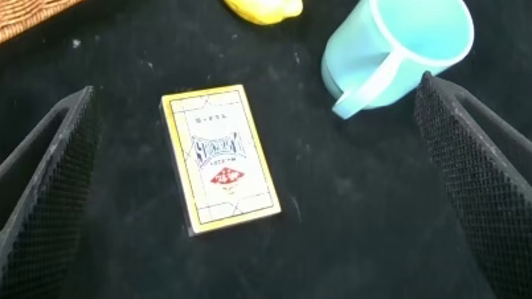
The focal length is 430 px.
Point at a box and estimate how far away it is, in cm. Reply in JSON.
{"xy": [220, 159], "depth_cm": 29.3}
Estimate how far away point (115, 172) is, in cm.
28.9
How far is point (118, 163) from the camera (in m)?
0.29
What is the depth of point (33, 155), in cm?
9.1
